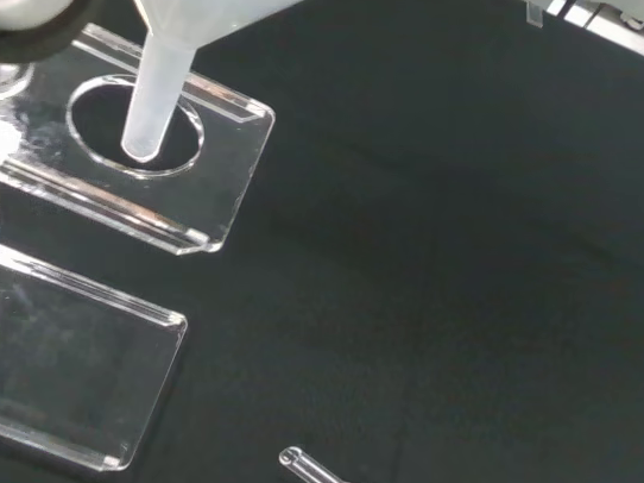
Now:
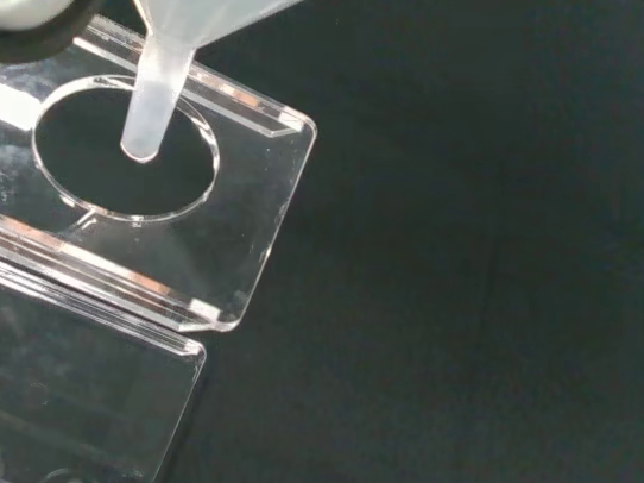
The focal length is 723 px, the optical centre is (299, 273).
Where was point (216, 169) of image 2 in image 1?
[201, 144]
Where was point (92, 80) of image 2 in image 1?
[101, 78]
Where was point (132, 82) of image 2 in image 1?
[133, 80]
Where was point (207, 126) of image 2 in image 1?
[196, 116]
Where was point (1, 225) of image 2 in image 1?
[52, 174]
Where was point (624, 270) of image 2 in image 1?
[543, 257]
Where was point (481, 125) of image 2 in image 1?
[419, 137]
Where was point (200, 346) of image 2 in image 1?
[181, 317]
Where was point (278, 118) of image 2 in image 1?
[246, 107]
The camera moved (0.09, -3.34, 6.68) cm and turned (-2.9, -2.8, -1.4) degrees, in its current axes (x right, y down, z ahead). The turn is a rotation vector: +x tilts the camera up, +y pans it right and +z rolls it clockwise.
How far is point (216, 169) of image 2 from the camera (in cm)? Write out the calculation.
Match in image 1: (201, 144)
Lens distortion: small
Corrected for the turn = (201, 144) rotated by (2.9, 2.8, 1.4) degrees = (240, 105)
Parallax in y = 105 - 169 = -64 px
Pixels from centre = 105 - 273 = -168 px
Depth = (focal length * move down - pixels from centre * move ahead) / parallax = (723 * (-3.34) - (-168) * 6.68) / (-64) = (-2414.82 - (-1122.24)) / (-64) = -1292.58 / (-64) = 20.2 cm
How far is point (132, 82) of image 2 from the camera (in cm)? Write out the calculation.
Match in image 1: (133, 80)
Lens distortion: small
Corrected for the turn = (133, 80) rotated by (2.9, 2.8, 1.4) degrees = (173, 39)
Parallax in y = 39 - 82 = -43 px
Pixels from centre = 39 - 273 = -234 px
Depth = (focal length * move down - pixels from centre * move ahead) / parallax = (723 * (-3.34) - (-234) * 6.68) / (-43) = (-2414.82 - (-1563.12)) / (-43) = -851.7 / (-43) = 19.8 cm
